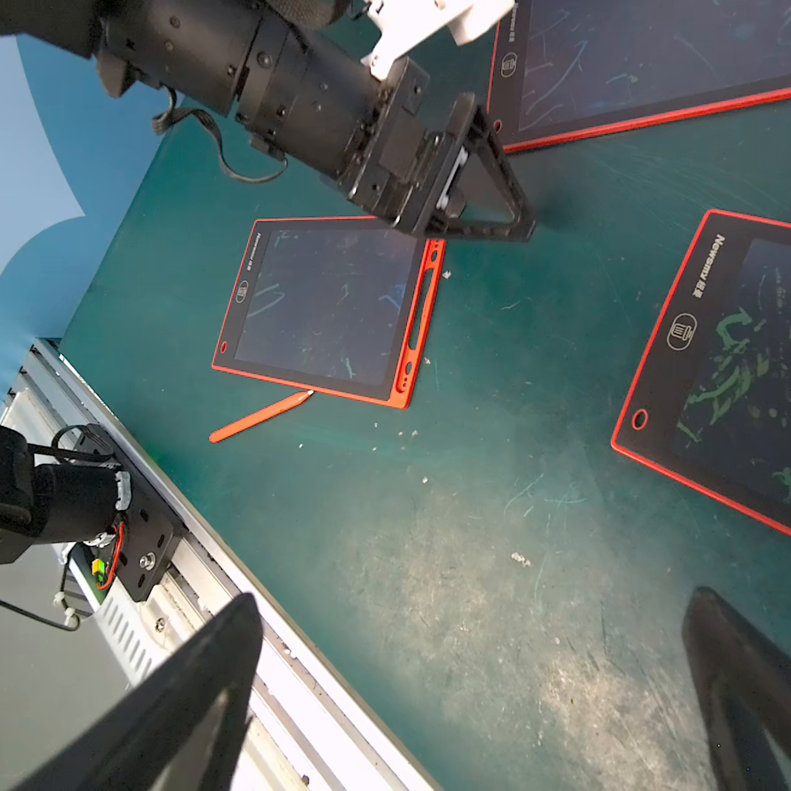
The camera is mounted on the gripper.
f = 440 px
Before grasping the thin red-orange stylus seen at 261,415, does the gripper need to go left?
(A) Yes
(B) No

A

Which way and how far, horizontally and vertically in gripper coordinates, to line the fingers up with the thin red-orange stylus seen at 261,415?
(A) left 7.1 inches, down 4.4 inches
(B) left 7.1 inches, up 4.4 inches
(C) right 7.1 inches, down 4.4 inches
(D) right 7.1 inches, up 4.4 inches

A

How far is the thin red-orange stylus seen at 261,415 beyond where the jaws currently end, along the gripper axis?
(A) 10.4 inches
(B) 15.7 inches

A

